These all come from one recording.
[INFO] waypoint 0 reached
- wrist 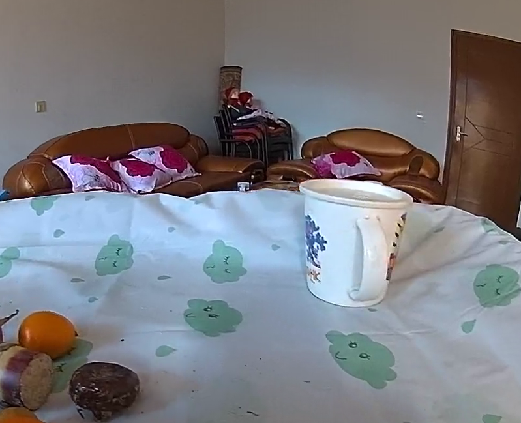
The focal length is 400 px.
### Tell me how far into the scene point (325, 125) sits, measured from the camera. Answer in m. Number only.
4.35

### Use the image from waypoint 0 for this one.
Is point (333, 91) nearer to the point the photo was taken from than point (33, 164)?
No.

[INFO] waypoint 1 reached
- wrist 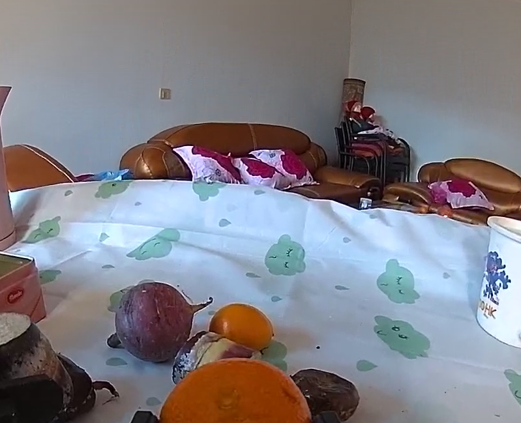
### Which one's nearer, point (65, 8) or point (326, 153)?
point (65, 8)

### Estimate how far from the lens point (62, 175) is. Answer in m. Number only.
1.35

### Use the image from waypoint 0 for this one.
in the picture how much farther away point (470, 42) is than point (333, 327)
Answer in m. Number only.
3.23

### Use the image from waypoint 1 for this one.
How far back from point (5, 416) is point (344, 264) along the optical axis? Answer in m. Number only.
0.32

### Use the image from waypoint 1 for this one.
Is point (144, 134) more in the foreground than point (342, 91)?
Yes.

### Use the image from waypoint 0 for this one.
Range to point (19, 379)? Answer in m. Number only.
0.17

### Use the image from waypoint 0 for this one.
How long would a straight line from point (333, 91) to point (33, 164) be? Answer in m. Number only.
3.09

